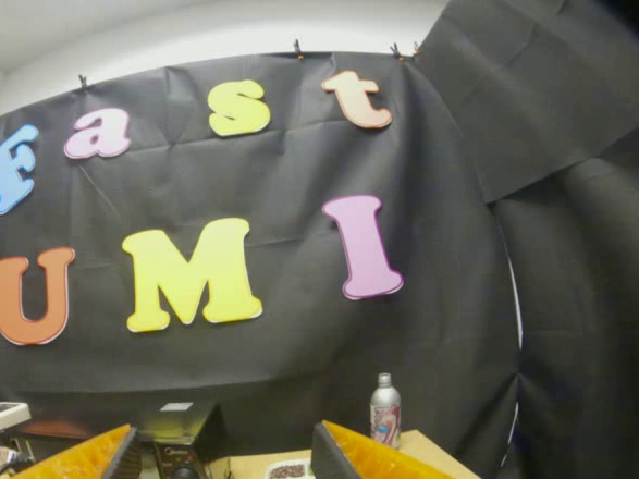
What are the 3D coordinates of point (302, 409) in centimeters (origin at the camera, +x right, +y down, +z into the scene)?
(-2.0, 44.3, 72.8)

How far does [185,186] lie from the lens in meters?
0.863

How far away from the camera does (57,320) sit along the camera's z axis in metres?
0.689

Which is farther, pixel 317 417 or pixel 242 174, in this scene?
pixel 242 174

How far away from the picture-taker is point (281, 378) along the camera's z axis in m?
0.743

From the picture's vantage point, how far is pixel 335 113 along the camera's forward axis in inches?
39.18

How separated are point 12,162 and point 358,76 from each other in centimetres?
117.9

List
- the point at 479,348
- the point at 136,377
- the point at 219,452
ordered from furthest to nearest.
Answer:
the point at 479,348, the point at 136,377, the point at 219,452

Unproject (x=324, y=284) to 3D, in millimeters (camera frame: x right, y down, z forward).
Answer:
(14, 119, 825)

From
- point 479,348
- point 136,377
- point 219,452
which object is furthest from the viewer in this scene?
point 479,348

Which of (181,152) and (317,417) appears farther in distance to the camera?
(181,152)

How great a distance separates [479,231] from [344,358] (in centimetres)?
54.7

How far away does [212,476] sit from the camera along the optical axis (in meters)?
0.354

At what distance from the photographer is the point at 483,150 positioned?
3.052 feet

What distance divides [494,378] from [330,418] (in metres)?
0.480

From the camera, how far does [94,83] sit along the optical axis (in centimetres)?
96.8

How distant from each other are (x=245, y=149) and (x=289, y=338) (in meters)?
0.567

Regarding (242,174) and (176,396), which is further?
(242,174)

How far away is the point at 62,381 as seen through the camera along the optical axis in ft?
2.100

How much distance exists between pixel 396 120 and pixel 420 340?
0.710 m

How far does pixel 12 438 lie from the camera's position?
0.953ft

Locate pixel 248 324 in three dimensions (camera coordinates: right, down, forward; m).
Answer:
(-0.160, 0.224, 0.774)

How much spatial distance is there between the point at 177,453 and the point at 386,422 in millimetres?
423
